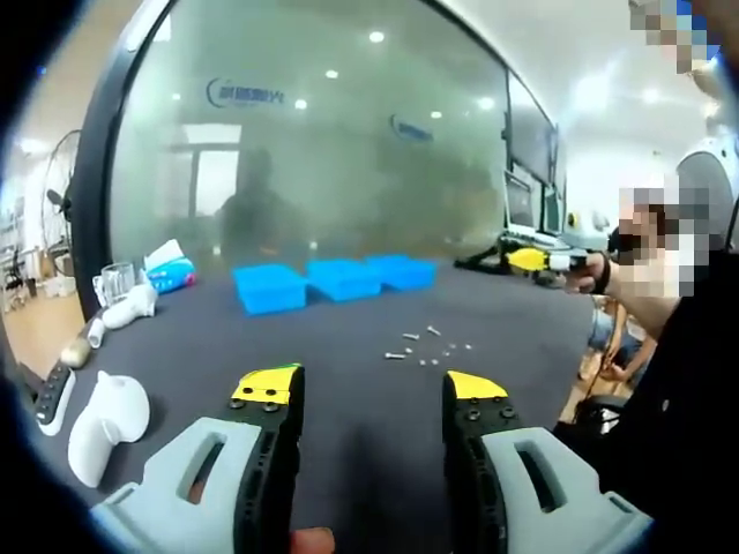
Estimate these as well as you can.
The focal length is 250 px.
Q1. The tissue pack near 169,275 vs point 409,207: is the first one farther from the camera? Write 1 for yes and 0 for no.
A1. 0

